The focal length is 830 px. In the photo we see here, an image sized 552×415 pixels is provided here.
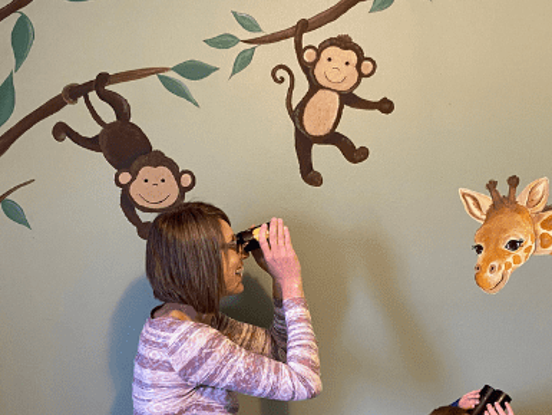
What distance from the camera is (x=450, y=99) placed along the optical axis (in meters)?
2.32

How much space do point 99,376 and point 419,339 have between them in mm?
910

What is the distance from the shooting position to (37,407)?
2.35m

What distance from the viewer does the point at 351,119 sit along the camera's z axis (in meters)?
2.33

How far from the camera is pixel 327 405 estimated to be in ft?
7.63

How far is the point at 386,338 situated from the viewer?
233cm

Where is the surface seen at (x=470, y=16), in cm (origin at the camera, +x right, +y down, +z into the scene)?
(54, -52, 233)

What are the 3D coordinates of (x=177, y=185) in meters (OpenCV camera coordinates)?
(-0.27, -0.06, 2.33)

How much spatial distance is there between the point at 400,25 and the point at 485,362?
97cm

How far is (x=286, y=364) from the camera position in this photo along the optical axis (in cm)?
202

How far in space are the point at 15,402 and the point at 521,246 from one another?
1491mm

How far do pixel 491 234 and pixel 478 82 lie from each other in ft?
1.38

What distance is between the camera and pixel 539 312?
2.31 meters

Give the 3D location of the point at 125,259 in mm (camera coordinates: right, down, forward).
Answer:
(-420, 145, 2341)

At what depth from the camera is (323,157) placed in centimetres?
233

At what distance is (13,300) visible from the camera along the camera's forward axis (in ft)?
7.72

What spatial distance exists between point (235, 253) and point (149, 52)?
641 mm

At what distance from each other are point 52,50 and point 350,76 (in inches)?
32.5
